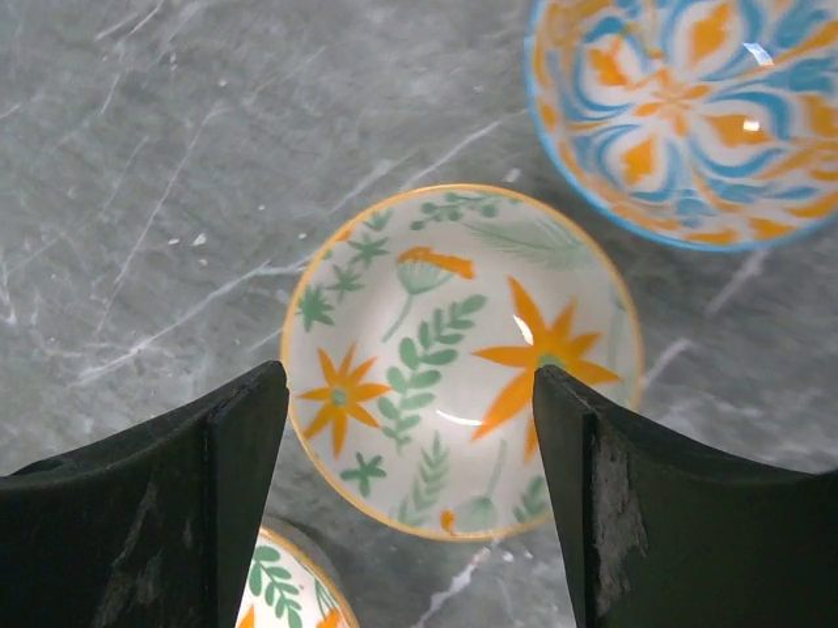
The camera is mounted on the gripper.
Only counting the approach direction, the blue-yellow patterned bowl seen at [685, 111] is forward of the fingertip plane by 10.9 centimeters.
The gripper's remaining advance to be level with the cream floral bowl seen at [426, 314] is 5.5 centimeters.
In this image, the blue-yellow patterned bowl seen at [685, 111] sits on the gripper's right.
The side offset from the fingertips to the cream floral bowl seen at [426, 314] works out to 0.2 centimeters to the right.
